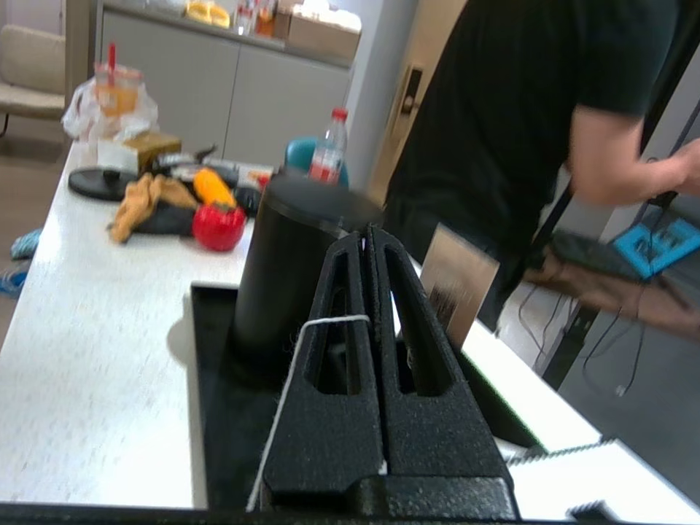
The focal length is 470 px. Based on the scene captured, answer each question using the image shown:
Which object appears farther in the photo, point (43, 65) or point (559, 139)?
point (43, 65)

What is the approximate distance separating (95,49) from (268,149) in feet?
2.51

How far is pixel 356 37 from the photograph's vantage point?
2028mm

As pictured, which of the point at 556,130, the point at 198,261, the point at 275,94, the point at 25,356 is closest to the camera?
the point at 25,356

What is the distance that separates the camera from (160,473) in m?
0.33

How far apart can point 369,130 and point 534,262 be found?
142.3 centimetres

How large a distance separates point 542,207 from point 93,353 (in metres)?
0.82

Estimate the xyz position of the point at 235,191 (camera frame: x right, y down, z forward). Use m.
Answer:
(-0.219, -0.135, 0.891)

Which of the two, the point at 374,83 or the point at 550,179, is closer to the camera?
the point at 550,179

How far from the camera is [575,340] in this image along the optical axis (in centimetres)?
135.3

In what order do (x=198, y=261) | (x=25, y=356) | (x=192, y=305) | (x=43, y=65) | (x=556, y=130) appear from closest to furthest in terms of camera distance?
(x=25, y=356)
(x=192, y=305)
(x=198, y=261)
(x=556, y=130)
(x=43, y=65)

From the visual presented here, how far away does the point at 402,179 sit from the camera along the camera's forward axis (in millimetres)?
1048

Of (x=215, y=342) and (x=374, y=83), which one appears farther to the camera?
(x=374, y=83)

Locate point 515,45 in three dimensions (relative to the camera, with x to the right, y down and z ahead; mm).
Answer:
(280, -367, 812)

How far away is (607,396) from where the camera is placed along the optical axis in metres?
1.44

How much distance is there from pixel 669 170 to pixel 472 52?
1.299 ft

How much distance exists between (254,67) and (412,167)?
1.22 meters

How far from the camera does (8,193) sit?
254.7 centimetres

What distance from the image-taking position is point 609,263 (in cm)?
127.9

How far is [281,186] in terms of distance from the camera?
43.5cm

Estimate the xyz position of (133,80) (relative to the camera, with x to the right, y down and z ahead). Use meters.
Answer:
(-0.428, -0.358, 0.909)

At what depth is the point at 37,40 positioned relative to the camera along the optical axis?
9.804ft

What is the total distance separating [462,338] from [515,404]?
115 mm
